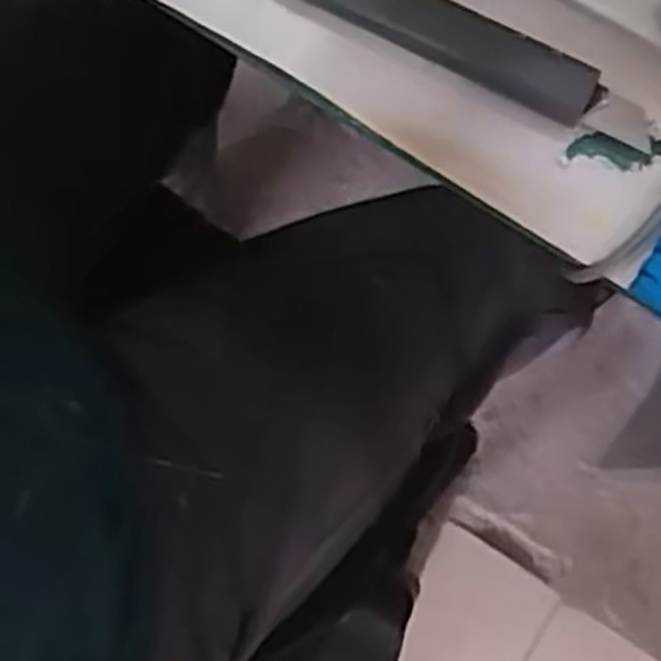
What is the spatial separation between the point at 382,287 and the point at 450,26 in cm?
23.3

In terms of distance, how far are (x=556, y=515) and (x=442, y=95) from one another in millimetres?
795

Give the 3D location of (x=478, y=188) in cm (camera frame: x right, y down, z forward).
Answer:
(6.1, -5.8, 39.2)

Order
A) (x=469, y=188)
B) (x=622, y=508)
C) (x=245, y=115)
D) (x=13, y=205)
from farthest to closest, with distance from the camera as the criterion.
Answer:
(x=245, y=115)
(x=622, y=508)
(x=13, y=205)
(x=469, y=188)

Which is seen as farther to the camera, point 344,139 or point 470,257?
point 344,139

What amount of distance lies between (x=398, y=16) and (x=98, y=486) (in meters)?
0.267

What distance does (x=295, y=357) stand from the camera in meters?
0.579

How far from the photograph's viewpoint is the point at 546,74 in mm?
387

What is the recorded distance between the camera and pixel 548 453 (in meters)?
1.107

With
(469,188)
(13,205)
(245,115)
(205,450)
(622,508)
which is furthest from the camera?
(245,115)

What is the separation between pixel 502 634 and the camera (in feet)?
3.539

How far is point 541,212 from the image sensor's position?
15.21 inches

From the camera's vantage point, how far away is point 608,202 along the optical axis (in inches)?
15.02

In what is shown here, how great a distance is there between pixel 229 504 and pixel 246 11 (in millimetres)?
273

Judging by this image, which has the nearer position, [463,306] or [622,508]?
[463,306]

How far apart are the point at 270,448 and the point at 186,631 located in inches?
4.08

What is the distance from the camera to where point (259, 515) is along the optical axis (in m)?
0.561

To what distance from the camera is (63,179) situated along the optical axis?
0.667 metres

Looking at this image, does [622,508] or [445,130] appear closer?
[445,130]

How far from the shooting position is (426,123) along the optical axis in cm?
39.6

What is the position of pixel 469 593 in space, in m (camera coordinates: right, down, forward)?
(0.156, 0.291, 1.095)

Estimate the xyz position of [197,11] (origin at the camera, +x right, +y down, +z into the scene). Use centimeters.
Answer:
(-5.6, -13.4, 40.8)

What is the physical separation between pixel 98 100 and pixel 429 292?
0.265 m
